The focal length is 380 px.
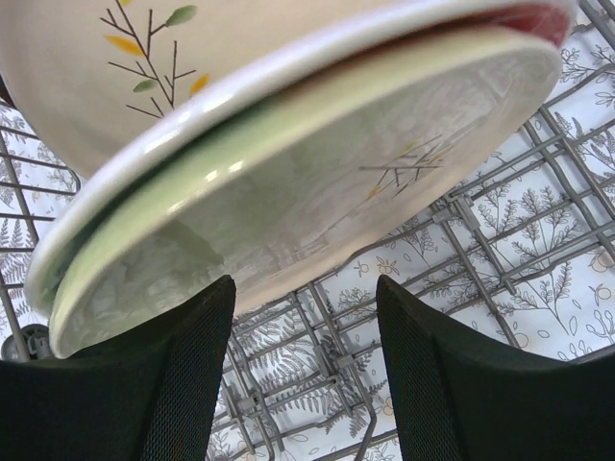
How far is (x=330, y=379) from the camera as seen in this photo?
0.840 ft

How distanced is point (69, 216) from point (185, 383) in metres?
0.046

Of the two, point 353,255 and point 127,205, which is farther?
point 353,255

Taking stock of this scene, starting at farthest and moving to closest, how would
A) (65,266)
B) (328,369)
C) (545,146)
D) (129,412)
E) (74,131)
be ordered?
1. (328,369)
2. (545,146)
3. (74,131)
4. (65,266)
5. (129,412)

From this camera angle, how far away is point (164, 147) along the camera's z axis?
2.56 inches

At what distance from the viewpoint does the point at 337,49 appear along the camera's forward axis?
0.214ft

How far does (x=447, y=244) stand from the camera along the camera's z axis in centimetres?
25.1

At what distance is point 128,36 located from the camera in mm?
155

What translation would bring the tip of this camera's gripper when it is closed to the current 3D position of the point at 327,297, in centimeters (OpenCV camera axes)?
(1.5, 2.6, 12.5)

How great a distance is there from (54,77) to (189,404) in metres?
0.146

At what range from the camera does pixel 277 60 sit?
6.4 centimetres

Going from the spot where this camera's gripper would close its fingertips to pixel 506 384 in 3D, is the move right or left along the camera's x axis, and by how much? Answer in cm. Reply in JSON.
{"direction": "right", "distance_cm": 2.8}

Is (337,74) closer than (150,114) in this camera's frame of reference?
Yes

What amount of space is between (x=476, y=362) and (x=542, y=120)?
0.225 meters

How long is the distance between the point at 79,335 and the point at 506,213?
0.238 meters

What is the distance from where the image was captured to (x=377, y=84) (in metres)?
0.069

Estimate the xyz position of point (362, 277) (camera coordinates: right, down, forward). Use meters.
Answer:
(0.039, 0.030, 0.267)

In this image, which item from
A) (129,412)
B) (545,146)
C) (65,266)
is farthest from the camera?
(545,146)

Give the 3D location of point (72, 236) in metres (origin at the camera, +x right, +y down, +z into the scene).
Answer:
(-0.049, 0.000, 0.078)

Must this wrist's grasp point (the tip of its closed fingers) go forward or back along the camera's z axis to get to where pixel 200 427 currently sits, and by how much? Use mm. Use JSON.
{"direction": "back", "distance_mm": 48}

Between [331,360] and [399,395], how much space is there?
0.163 m

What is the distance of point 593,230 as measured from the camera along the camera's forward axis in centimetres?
21.5

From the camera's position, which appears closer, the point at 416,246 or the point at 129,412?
the point at 129,412

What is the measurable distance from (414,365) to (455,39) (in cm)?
7.4

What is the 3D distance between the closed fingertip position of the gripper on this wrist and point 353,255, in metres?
0.125

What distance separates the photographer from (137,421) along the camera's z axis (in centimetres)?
6.5

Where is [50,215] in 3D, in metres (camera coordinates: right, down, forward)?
(-0.253, -0.019, 0.368)
